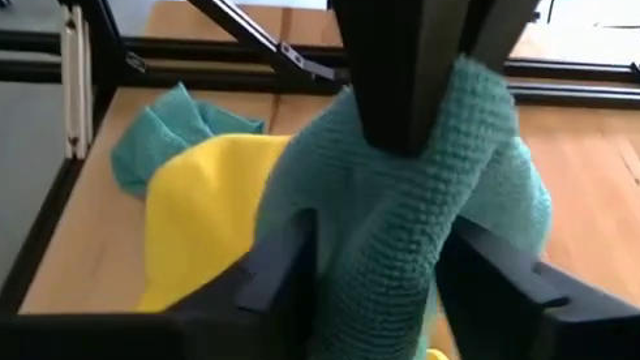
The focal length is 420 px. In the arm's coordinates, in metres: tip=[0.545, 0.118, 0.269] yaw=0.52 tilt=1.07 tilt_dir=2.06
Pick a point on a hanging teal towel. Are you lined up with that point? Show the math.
Hanging teal towel: at (438, 205)
Where the gripper would land if it went straight down: (381, 225)
Gap right in the image ~ 0.005 m
Gap up in the image ~ -0.014 m (measured in the arm's xy plane; from this camera angle, the point appears above the landing spot)
Image right, in the arm's axes = (cos(yaw), sin(yaw)) = (cos(0.52), sin(0.52)) = (0.868, 0.497)
Image up, in the arm's axes = (-sin(yaw), cos(yaw)) = (-0.497, 0.868)
Move = gap right * image right + gap up * image up = 0.005 * (0.868, 0.497) + (-0.014) * (-0.497, 0.868) = (0.011, -0.010) m
Goal = tip + move = (0.545, 0.118) + (0.011, -0.010) = (0.556, 0.108) m
Distance to move = sqrt(0.011**2 + (-0.010)**2) = 0.015 m
Lined up (within 0.02 m)? 0.015 < 0.02, so yes
